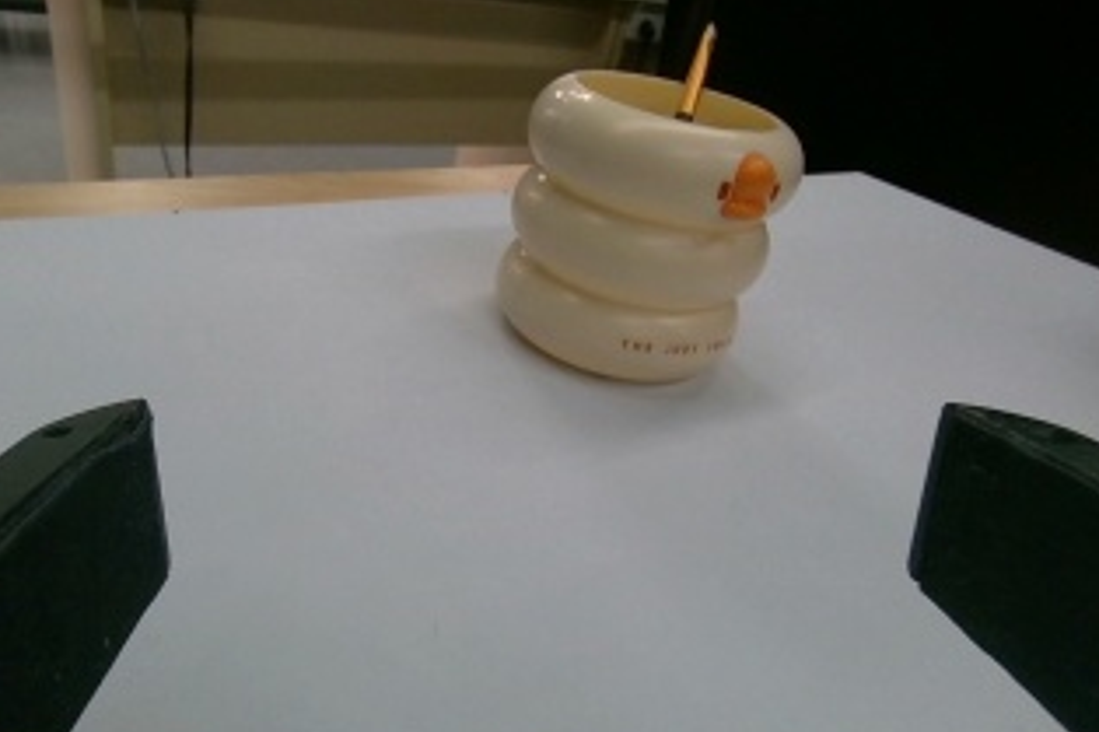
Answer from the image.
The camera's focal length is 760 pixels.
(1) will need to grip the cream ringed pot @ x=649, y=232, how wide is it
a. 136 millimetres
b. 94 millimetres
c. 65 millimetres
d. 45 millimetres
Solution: b
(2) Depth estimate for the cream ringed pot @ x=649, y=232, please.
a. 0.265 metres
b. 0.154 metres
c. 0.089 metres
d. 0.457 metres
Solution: a
